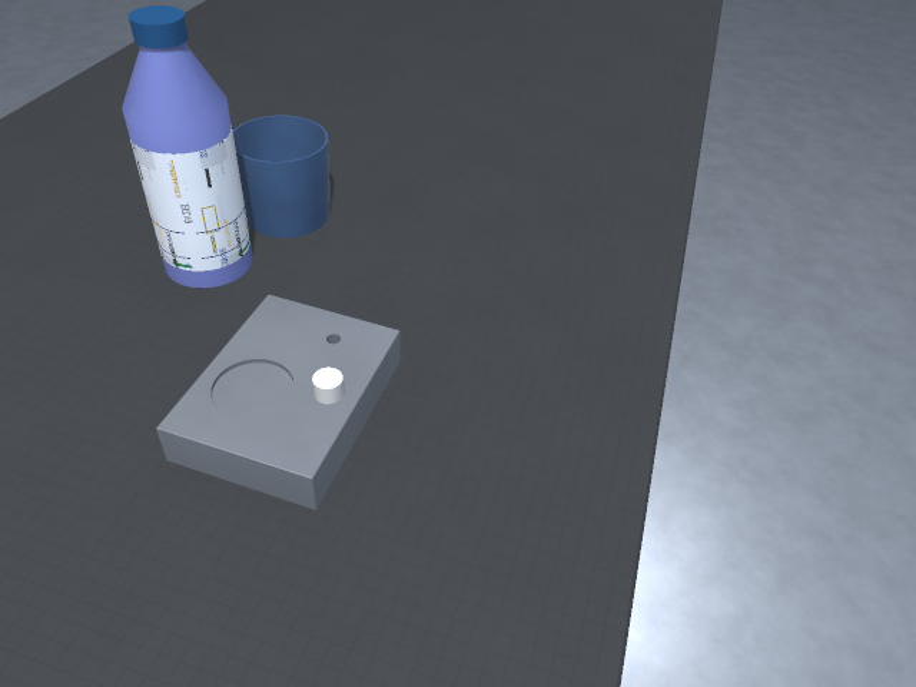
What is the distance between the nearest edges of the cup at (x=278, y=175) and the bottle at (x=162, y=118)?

Roughly 14mm

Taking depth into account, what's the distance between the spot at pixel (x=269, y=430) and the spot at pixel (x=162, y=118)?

Roughly 195mm

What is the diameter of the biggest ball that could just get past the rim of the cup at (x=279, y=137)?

Roughly 68mm

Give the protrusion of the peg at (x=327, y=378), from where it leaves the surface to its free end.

Roughly 12mm

